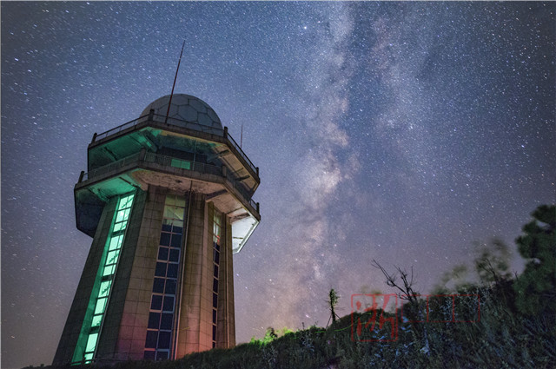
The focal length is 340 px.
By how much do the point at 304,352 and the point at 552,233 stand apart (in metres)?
8.01

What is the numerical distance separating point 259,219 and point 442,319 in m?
22.5

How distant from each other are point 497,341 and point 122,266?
2182 cm

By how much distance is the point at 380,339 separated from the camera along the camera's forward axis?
10.1m

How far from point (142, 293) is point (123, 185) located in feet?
29.8

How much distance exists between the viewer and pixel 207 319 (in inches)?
935

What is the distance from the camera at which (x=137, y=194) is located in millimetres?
26922

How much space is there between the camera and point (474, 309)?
1027 centimetres

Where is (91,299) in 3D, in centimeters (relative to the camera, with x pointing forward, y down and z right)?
(2316, 775, -1259)

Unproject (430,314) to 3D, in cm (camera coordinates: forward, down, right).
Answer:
(1091, 415, 485)

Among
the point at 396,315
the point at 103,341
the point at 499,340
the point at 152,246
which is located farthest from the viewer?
the point at 152,246

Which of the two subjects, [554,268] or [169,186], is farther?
[169,186]

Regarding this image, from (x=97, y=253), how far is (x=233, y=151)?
13.0m

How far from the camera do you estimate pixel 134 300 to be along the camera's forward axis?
21.8 meters

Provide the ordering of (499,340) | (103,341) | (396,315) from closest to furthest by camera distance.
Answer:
(499,340), (396,315), (103,341)

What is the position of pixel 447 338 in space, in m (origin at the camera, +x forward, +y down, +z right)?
(9.29, 4.17, 4.60)

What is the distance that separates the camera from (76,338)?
2166 centimetres

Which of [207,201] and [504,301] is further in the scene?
[207,201]

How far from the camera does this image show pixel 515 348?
8.09 metres

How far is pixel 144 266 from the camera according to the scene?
2323 cm

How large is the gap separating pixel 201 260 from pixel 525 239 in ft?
66.6

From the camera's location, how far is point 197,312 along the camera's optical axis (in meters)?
23.1
